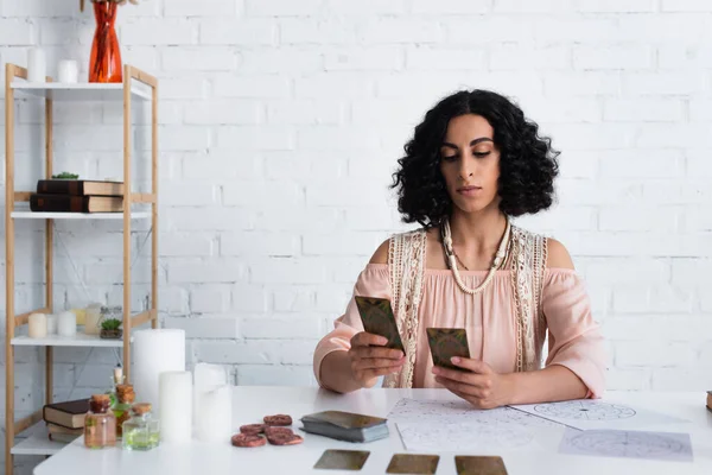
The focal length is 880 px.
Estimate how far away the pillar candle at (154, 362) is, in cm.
160.3
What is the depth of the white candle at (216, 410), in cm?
152.4
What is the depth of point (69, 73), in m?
2.91
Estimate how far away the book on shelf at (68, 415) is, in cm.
274.8
